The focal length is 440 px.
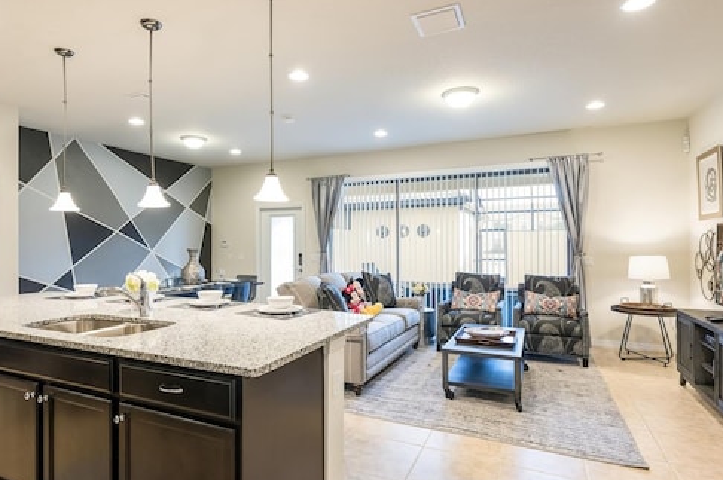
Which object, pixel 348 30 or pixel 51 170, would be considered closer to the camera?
pixel 348 30

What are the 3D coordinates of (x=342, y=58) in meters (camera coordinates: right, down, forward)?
(-0.15, -1.37, 3.31)

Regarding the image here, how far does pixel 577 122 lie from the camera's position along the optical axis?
207 inches

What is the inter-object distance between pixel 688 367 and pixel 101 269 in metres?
6.67

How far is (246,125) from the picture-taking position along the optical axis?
16.7ft

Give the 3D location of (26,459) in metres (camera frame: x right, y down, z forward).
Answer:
(-1.56, 1.03, 1.92)

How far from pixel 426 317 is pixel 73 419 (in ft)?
15.2

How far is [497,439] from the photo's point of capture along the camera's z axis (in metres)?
3.00

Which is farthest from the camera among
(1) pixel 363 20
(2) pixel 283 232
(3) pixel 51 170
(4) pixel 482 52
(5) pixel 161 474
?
(2) pixel 283 232

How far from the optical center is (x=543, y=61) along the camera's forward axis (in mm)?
3479

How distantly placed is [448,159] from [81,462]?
17.8 ft

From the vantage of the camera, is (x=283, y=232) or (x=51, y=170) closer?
(x=51, y=170)

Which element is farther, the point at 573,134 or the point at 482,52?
the point at 573,134

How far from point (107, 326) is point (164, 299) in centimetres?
92

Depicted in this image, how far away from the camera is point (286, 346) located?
1670mm

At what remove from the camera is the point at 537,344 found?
4816mm

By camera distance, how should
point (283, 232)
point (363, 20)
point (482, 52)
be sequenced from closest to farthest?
point (363, 20) < point (482, 52) < point (283, 232)

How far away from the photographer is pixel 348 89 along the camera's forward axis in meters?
3.98

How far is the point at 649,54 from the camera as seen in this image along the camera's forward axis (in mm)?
3398

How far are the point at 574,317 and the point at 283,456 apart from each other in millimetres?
4064

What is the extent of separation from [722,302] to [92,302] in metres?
4.89

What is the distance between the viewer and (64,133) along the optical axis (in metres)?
5.22

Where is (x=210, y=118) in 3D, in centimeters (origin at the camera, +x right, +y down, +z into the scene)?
(-169, -136, 476)
